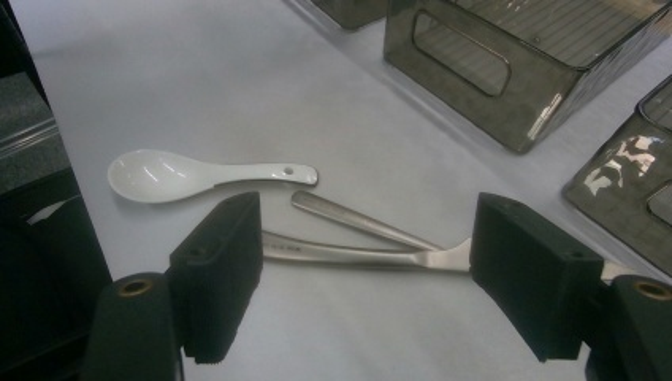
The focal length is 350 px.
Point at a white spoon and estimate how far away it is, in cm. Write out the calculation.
Location: (152, 177)
Edge pixels: (108, 176), (316, 176)
Apparent size = 316 - 108 = 208 px
True size: about 13.3 cm
Distance from the camera = focal length * true size / apparent size = 350 * 13.3 / 208 = 22.4 cm
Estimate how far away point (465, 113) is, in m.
0.264
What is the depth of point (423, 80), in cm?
28.1
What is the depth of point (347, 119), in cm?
27.2
